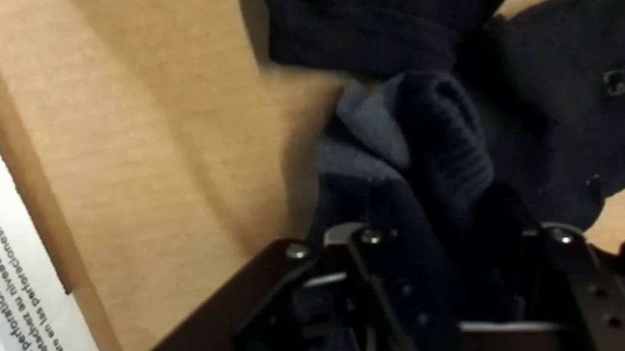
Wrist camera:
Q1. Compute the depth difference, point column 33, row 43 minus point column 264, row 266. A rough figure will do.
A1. 6 centimetres

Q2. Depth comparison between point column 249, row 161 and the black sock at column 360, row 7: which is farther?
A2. Point column 249, row 161

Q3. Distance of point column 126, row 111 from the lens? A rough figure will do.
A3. 18 centimetres

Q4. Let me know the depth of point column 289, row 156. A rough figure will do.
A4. 19 centimetres

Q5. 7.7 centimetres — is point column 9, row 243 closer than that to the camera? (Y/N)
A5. N

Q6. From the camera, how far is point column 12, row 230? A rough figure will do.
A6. 19 centimetres

